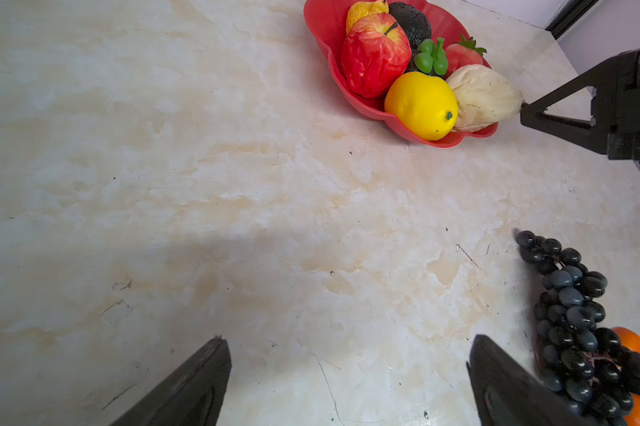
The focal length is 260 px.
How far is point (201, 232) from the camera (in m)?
0.194
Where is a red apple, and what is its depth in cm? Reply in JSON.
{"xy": [377, 53], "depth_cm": 25.7}
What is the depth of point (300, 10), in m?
0.334
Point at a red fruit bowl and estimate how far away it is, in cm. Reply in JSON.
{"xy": [325, 7], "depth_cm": 28.2}
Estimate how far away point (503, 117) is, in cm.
26.6
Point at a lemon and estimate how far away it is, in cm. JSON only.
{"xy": [421, 98], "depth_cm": 24.4}
